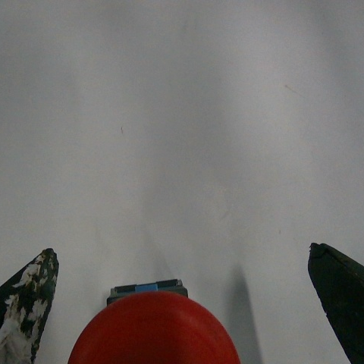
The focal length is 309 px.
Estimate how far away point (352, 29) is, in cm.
17.7
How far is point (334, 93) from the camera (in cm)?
16.6
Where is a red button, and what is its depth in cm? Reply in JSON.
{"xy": [154, 330], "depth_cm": 6.7}
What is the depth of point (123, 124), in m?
0.156
